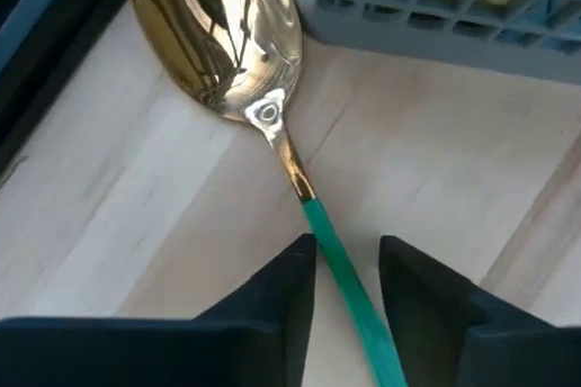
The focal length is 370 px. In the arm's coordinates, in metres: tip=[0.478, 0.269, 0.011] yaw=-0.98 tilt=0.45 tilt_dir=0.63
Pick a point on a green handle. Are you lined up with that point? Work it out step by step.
Green handle: at (374, 335)
Going straight down, the gripper lands at: (345, 255)
Error right in the picture ~ 0.006 m
Error up in the picture ~ -0.021 m
Picture right, in the arm's axes = (cos(yaw), sin(yaw)) = (cos(-0.98), sin(-0.98)) = (0.557, -0.830)
Picture up, in the arm's axes = (-sin(yaw), cos(yaw)) = (0.830, 0.557)
Move = error right * picture right + error up * picture up = 0.006 * (0.557, -0.830) + (-0.021) * (0.830, 0.557) = (-0.014, -0.017) m
Goal = tip + move = (0.478, 0.269) + (-0.014, -0.017) = (0.464, 0.252) m
Length of the move = sqrt((-0.014)**2 + (-0.017)**2) = 0.022 m
Lined up (within 0.02 m)? 0.022 >= 0.02, so no
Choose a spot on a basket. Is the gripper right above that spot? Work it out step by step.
Basket: at (574, 35)
Going straight down, the gripper lands at: (345, 255)
Error right in the picture ~ 0.050 m
Error up in the picture ~ 0.052 m
Picture right, in the arm's axes = (cos(yaw), sin(yaw)) = (cos(-0.98), sin(-0.98)) = (0.557, -0.830)
Picture up, in the arm's axes = (-sin(yaw), cos(yaw)) = (0.830, 0.557)
Move = error right * picture right + error up * picture up = 0.050 * (0.557, -0.830) + 0.052 * (0.830, 0.557) = (0.071, -0.013) m
Goal = tip + move = (0.478, 0.269) + (0.071, -0.013) = (0.549, 0.256) m
Length of the move = sqrt(0.071**2 + (-0.013)**2) = 0.072 m
Lined up (within 0.02 m)? 0.072 >= 0.02, so no
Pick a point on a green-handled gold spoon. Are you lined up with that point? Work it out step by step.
Green-handled gold spoon: at (222, 30)
Going straight down, the gripper lands at: (345, 255)
Error right in the picture ~ -0.032 m
Error up in the picture ~ 0.058 m
Picture right, in the arm's axes = (cos(yaw), sin(yaw)) = (cos(-0.98), sin(-0.98)) = (0.557, -0.830)
Picture up, in the arm's axes = (-sin(yaw), cos(yaw)) = (0.830, 0.557)
Move = error right * picture right + error up * picture up = -0.032 * (0.557, -0.830) + 0.058 * (0.830, 0.557) = (0.030, 0.059) m
Goal = tip + move = (0.478, 0.269) + (0.030, 0.059) = (0.508, 0.328) m
Length of the move = sqrt(0.030**2 + 0.059**2) = 0.066 m
Lined up (within 0.02 m)? 0.066 >= 0.02, so no
